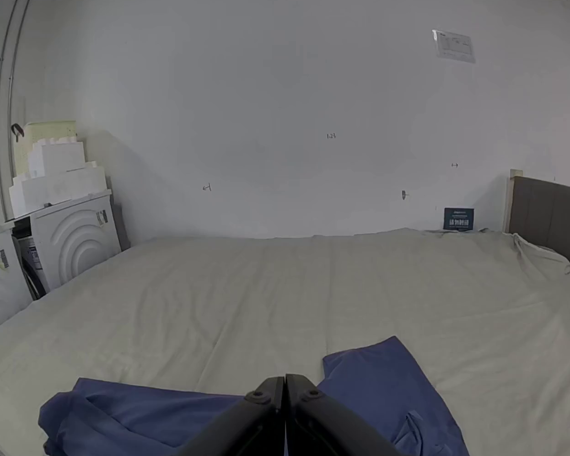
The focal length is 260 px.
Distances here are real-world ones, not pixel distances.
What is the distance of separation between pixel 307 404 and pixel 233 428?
1.03 inches

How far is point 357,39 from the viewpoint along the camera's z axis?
1.04 m

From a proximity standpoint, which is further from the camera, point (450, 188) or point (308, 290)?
point (450, 188)

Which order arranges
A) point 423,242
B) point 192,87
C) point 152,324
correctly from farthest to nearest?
1. point 192,87
2. point 423,242
3. point 152,324

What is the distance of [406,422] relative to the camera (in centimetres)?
25.2

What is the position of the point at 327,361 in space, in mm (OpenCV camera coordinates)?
(74, 230, 406)

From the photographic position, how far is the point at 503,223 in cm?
107.3

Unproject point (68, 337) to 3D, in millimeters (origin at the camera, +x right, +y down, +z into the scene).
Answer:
(-577, 263, 486)

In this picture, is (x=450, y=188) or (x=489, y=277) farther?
(x=450, y=188)

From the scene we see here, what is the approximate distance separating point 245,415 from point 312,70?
133.9 centimetres

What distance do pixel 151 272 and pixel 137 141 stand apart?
2.965 feet

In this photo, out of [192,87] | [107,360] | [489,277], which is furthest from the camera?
[192,87]

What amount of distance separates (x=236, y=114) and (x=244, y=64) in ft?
0.87

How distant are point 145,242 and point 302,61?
4.083 feet

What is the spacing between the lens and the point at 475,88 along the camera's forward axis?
979 mm

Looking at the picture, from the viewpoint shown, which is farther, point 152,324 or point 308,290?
point 308,290

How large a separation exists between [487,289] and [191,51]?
1647mm

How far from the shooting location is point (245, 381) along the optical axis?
37.6 cm

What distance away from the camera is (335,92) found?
3.696 feet

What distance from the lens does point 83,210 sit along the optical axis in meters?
1.10

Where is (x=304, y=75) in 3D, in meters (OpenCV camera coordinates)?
(0.091, -0.736, 1.126)

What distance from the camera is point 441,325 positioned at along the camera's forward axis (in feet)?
1.50

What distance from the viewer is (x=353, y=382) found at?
336 millimetres
